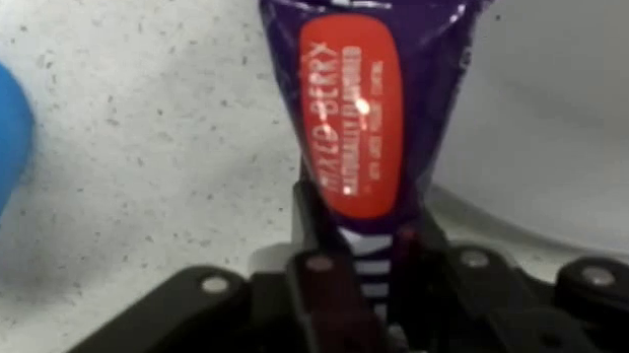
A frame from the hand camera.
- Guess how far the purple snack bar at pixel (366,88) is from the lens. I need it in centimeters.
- roughly 13.2cm
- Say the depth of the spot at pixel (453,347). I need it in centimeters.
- roughly 12.4cm
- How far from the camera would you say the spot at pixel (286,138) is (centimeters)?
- roughly 24.2cm
